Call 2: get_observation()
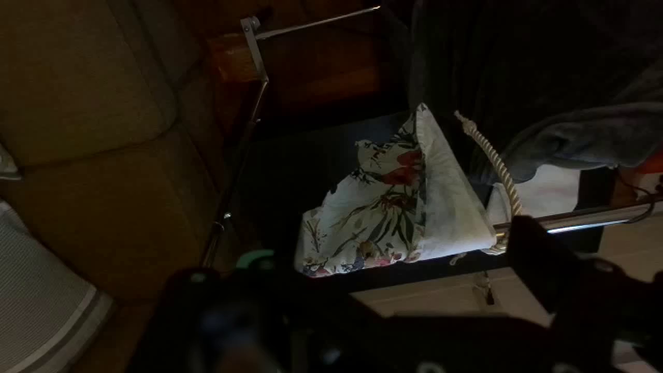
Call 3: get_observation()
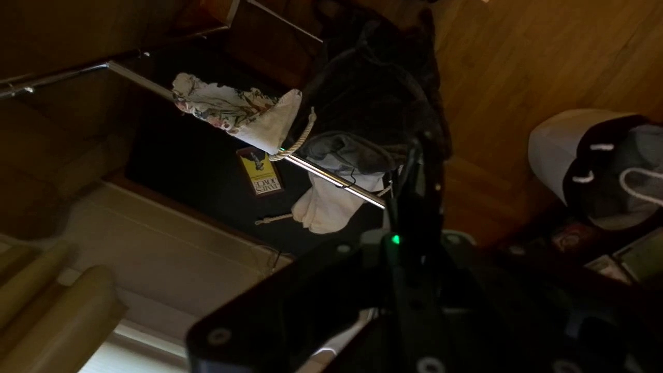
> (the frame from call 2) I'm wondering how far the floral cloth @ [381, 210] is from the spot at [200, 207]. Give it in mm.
about 603 millimeters
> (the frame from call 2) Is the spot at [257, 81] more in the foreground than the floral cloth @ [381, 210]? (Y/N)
N
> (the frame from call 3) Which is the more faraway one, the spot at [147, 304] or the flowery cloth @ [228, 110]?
the spot at [147, 304]
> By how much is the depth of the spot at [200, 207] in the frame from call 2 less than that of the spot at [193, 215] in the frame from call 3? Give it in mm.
968 millimeters
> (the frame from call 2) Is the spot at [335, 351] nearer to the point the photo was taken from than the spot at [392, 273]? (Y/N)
Y
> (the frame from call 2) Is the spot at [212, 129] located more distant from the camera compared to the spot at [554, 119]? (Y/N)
Y
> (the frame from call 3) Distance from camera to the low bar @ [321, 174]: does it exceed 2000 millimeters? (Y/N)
N
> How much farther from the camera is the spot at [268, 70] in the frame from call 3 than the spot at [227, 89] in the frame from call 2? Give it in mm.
447 millimeters
